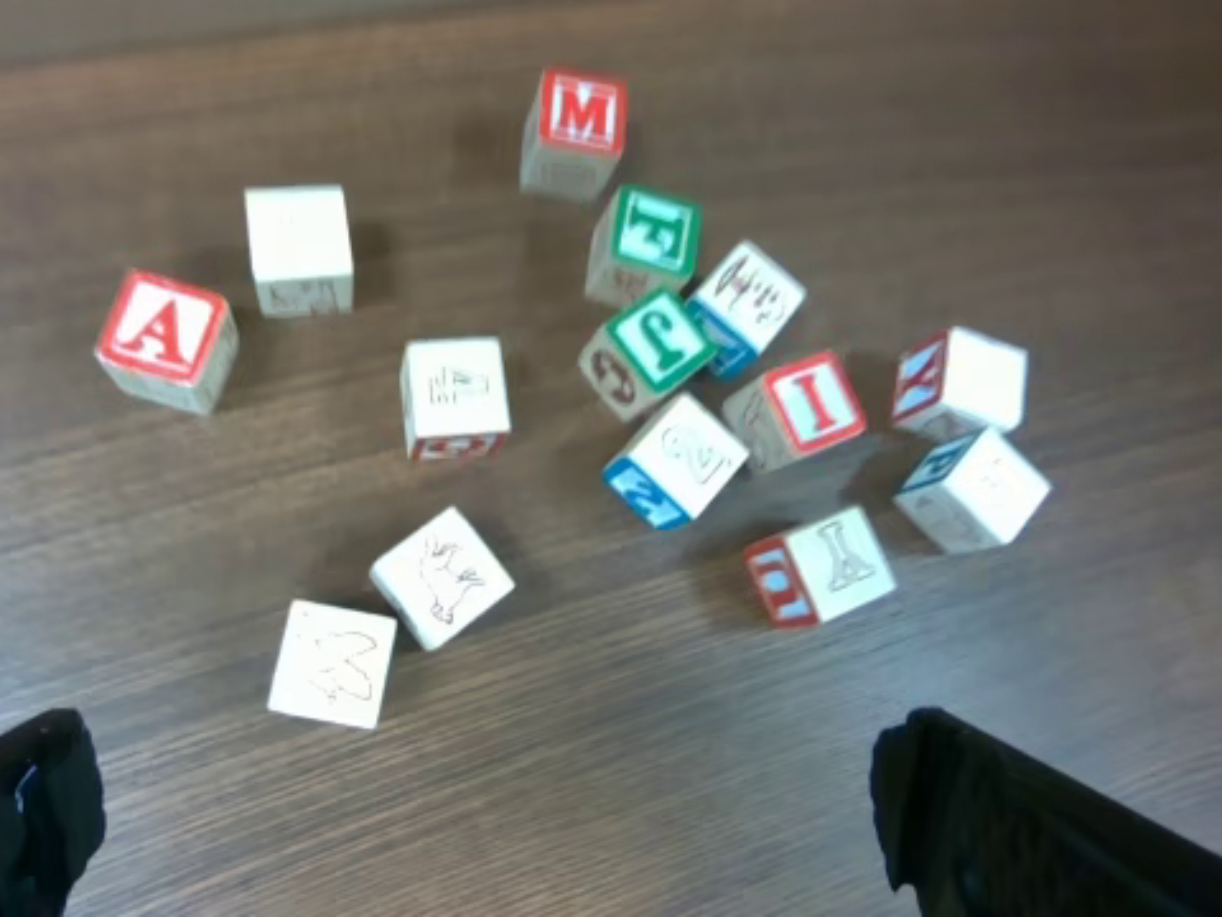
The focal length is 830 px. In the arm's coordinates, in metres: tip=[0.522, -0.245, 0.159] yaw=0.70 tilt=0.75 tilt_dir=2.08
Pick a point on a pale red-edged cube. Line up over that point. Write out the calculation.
Pale red-edged cube: at (795, 416)
Where the gripper would land: (400, 715)
Offset right in the picture ≈ 0.123 m
Offset up in the picture ≈ 0.095 m
Picture right, in the arm's axes = (cos(yaw), sin(yaw)) = (cos(0.70), sin(0.70)) = (0.765, 0.644)
Picture up, in the arm's axes = (-sin(yaw), cos(yaw)) = (-0.644, 0.765)
Move = offset right × picture right + offset up × picture up = 0.123 × (0.765, 0.644) + 0.095 × (-0.644, 0.765) = (0.033, 0.152) m
Goal = tip + move = (0.522, -0.245) + (0.033, 0.152) = (0.555, -0.093) m
Length of the move = √(0.033² + 0.152²) = 0.156 m
Lined up before moving (within 0.02 m)? 0.156 ≥ 0.02, so no
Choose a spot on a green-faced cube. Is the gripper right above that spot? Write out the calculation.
Green-faced cube: at (647, 352)
Where the gripper would land: (400, 715)
Offset right in the picture ≈ 0.073 m
Offset up in the picture ≈ 0.113 m
Picture right, in the arm's axes = (cos(yaw), sin(yaw)) = (cos(0.70), sin(0.70)) = (0.765, 0.644)
Picture up, in the arm's axes = (-sin(yaw), cos(yaw)) = (-0.644, 0.765)
Move = offset right × picture right + offset up × picture up = 0.073 × (0.765, 0.644) + 0.113 × (-0.644, 0.765) = (-0.017, 0.133) m
Goal = tip + move = (0.522, -0.245) + (-0.017, 0.133) = (0.505, -0.112) m
Length of the move = √((-0.017)² + 0.133²) = 0.134 m
Lined up (within 0.02 m)? 0.134 ≥ 0.02, so no
